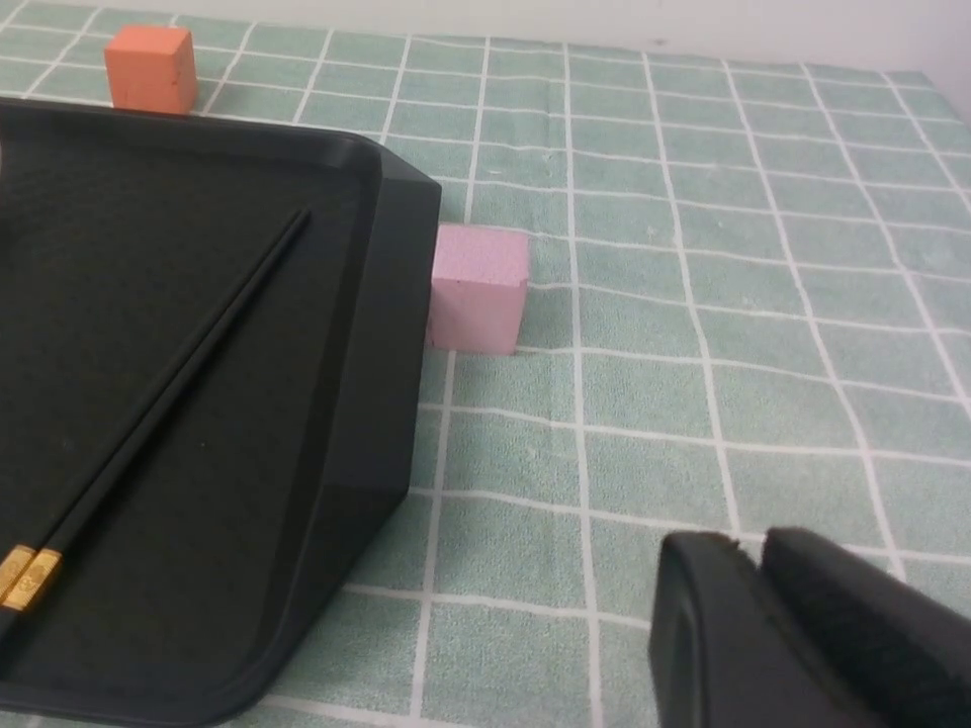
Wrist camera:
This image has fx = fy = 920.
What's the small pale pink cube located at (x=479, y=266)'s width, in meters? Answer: It measures about 0.033 m.
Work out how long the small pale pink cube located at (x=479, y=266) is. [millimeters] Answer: around 47 mm
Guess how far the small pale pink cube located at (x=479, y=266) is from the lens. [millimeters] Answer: That's 329 mm.
